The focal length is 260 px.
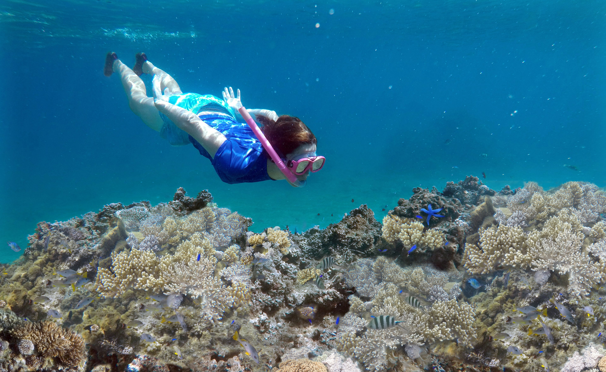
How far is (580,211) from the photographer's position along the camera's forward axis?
17.3 feet

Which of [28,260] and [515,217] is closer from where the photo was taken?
[515,217]

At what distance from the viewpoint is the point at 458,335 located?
140 inches

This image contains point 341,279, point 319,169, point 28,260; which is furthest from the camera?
point 28,260

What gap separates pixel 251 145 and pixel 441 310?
3.59 meters

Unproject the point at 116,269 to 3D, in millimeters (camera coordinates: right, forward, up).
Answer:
(-2999, 4098, -1332)

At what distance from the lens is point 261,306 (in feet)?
12.9

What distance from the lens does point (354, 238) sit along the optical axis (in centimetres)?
512

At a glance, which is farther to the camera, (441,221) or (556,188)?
(556,188)

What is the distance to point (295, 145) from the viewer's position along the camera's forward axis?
10.2 feet

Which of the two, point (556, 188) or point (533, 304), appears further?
point (556, 188)

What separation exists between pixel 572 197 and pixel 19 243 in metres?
25.8

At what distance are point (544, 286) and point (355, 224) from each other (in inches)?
121

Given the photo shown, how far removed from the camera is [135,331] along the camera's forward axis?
142 inches

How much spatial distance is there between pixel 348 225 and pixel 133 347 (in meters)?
4.08

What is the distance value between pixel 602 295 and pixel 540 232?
1.07m

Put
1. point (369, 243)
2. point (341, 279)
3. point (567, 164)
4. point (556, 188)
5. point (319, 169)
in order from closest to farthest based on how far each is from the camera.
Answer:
point (319, 169), point (341, 279), point (369, 243), point (556, 188), point (567, 164)

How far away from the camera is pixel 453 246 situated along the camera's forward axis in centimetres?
465

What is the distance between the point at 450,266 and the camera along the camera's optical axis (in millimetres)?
4695

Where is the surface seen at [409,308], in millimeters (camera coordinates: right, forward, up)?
(1557, 3736, -1785)

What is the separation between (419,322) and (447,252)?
5.53 ft

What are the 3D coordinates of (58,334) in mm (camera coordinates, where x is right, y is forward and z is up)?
(-3091, 3232, -1871)

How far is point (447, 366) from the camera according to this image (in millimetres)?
3422
